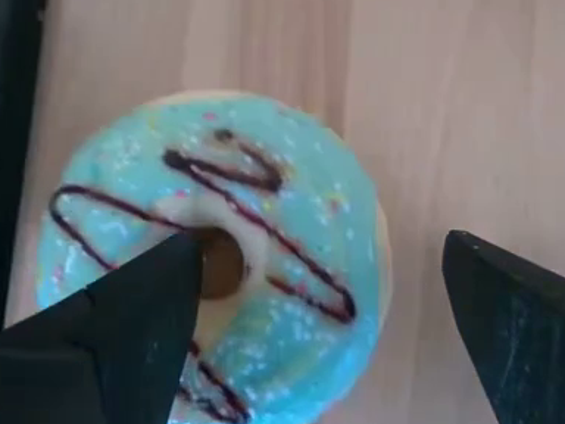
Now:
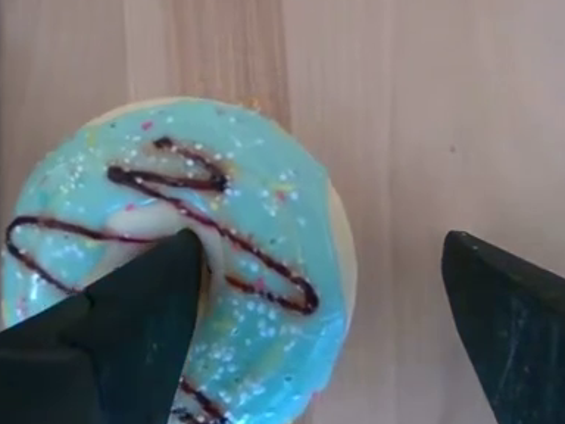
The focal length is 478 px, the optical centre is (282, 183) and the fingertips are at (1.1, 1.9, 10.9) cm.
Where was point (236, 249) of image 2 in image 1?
[282, 250]
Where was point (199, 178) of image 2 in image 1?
[255, 176]
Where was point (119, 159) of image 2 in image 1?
[178, 144]
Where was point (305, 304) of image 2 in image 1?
[343, 312]
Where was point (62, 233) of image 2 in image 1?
[110, 207]
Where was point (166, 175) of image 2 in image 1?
[223, 168]
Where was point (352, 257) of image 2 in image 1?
[389, 275]
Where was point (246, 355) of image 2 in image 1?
[277, 355]
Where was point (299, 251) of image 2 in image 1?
[344, 261]
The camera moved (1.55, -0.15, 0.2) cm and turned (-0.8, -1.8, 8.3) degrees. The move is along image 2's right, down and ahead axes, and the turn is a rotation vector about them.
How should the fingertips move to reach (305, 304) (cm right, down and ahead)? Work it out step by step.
In image 1: (343, 312)
Lens distortion: small
Without the rotation = (343, 312) rotated by (0.8, 1.8, -8.3) degrees = (376, 294)
Parallax in x = 376 - 305 = 71 px
Pixels from centre = 376 - 282 = 94 px
Depth = (focal length * move right - pixels from centre * move ahead) / parallax = (478 * 1.55 - 94 * 0.2) / 71 = (740.9 - 18.8) / 71 = 722.1 / 71 = 10.2 cm
Right of the camera = (x - centre x) * depth / focal length = (305 - 282) * 10.2 / 478 = 0.5 cm
Down from the camera = (y - centre y) * depth / focal length = (304 - 183) * 10.2 / 478 = 2.6 cm
Offset = (right, down, depth) - fingertips = (0.5, 2.6, 10.2) - (1.1, 1.9, 10.9) = (-0.6, 0.7, -0.7) cm
Between the fingers? yes
